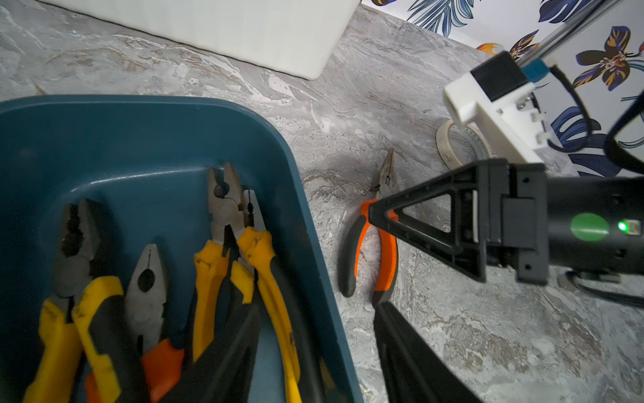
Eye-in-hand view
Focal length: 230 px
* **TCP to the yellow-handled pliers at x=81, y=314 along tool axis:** 0.6 inches
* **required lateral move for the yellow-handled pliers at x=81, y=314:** left
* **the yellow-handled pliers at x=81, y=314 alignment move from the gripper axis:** 4.9 inches left, 0.8 inches down
